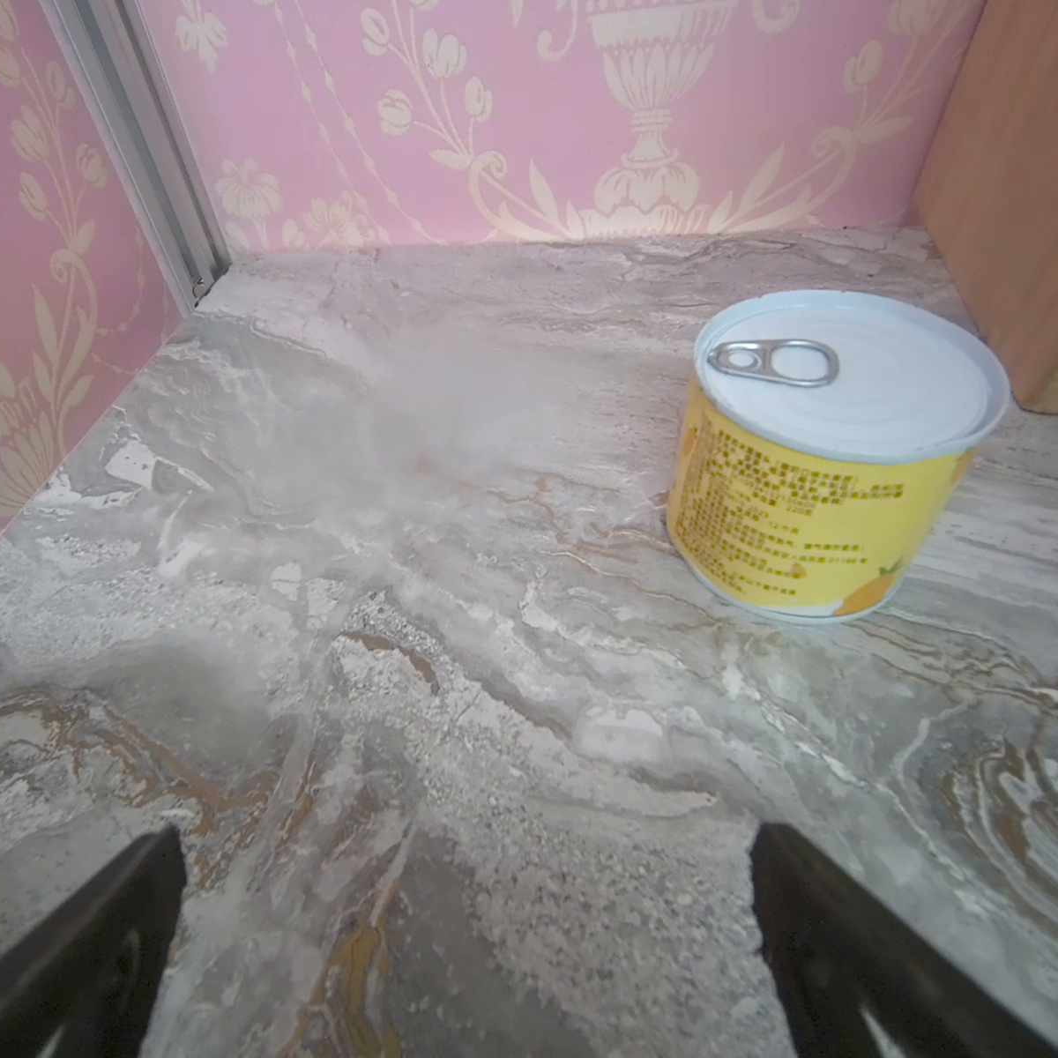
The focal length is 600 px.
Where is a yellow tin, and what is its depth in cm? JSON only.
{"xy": [835, 457], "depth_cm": 14.3}
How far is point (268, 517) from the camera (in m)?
0.235
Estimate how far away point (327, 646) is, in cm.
19.3
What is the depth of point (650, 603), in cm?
19.1
